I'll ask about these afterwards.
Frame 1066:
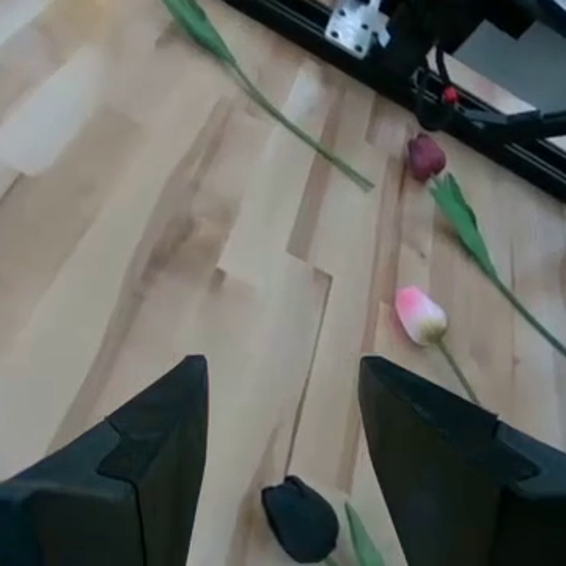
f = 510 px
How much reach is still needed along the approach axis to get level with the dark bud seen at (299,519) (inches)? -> around 4.3 inches
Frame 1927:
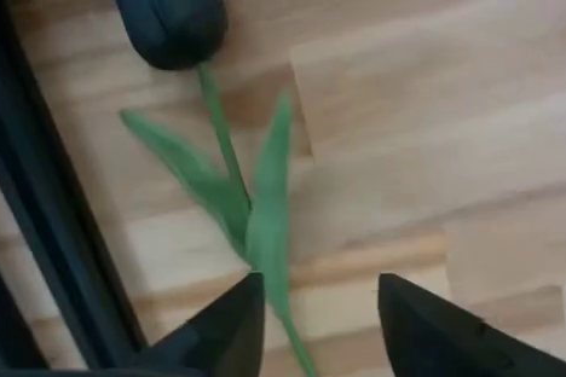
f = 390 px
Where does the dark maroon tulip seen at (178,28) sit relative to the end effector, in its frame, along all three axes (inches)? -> left 1.9 inches, then up 2.8 inches, then forward 2.0 inches
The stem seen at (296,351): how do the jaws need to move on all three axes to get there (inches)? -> left 0.2 inches, then down 2.9 inches, then forward 2.6 inches
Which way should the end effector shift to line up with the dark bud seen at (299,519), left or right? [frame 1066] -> right
